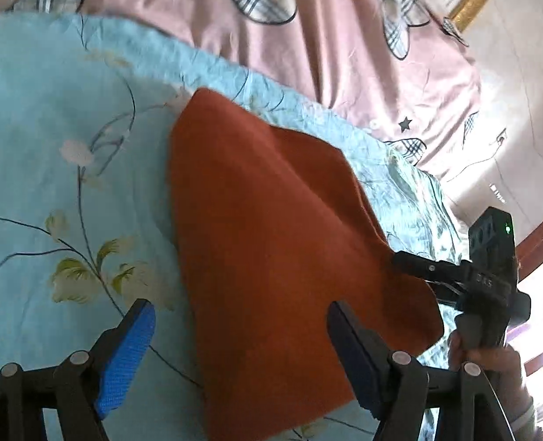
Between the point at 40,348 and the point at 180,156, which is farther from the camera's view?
the point at 180,156

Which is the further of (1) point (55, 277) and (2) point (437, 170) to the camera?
(2) point (437, 170)

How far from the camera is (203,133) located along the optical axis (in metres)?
0.214

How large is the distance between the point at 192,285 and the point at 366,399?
122 millimetres

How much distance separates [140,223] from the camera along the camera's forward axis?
169mm

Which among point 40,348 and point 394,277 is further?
point 394,277

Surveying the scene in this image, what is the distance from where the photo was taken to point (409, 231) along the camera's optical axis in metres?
0.465

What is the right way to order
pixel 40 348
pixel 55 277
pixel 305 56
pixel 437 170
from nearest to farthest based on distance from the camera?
pixel 40 348 → pixel 55 277 → pixel 305 56 → pixel 437 170

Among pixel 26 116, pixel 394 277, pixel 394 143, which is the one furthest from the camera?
pixel 394 143

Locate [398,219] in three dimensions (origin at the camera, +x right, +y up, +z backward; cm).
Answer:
(23.4, 0.3, -46.1)

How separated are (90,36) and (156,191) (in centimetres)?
26.5

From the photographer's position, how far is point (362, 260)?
0.239m

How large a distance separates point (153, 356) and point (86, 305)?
4.7 centimetres

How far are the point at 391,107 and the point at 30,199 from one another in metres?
0.668

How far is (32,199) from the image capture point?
0.123 meters

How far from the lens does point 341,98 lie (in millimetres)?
505

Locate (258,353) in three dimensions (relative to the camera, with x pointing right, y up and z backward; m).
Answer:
(-0.006, -0.073, -0.137)

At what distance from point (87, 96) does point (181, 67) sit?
147 mm

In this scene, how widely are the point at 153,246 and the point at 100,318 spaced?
6.1 centimetres

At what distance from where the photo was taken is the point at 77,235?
13.6 cm

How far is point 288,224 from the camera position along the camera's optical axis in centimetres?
19.8

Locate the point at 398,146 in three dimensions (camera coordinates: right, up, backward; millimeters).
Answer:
(343, 197, -653)

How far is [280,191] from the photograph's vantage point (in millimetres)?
213
